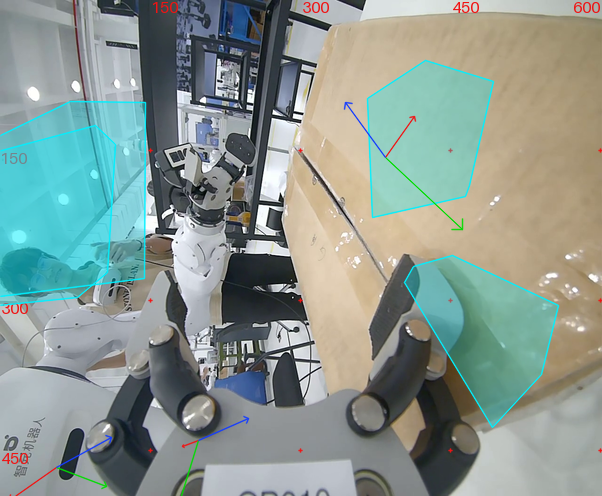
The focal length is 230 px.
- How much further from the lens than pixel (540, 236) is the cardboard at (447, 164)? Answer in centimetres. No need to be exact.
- 3 centimetres.
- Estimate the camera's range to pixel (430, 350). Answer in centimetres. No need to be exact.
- 7 centimetres.
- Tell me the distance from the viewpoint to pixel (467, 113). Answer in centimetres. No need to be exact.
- 8 centimetres.
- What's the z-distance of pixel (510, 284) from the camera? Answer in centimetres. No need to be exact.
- 7 centimetres.
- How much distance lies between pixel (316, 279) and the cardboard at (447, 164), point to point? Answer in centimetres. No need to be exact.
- 14 centimetres.
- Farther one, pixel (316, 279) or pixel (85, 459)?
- Pixel (85, 459).
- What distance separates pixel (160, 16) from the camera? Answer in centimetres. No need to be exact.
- 55 centimetres.
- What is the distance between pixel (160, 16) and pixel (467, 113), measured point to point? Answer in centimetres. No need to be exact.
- 86 centimetres.
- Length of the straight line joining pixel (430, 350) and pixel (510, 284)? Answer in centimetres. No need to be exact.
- 3 centimetres.
